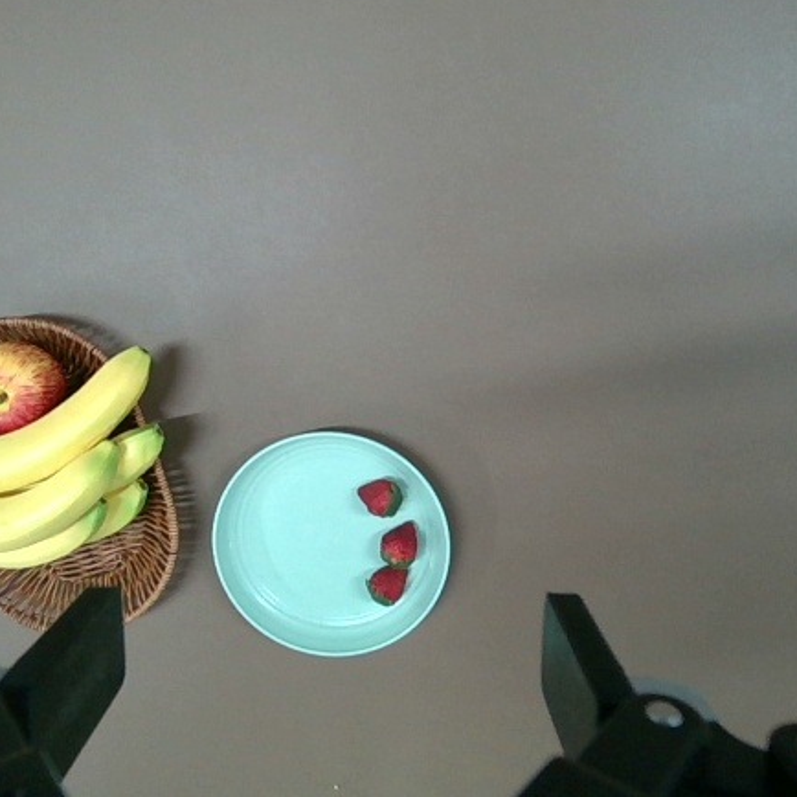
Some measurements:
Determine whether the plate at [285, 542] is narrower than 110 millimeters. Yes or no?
no
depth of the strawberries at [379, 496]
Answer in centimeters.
about 58.6 centimeters
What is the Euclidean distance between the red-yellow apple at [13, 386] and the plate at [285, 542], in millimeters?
about 251 millimeters
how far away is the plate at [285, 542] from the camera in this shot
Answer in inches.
about 24.2 inches
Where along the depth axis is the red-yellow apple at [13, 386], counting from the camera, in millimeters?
about 535 millimeters
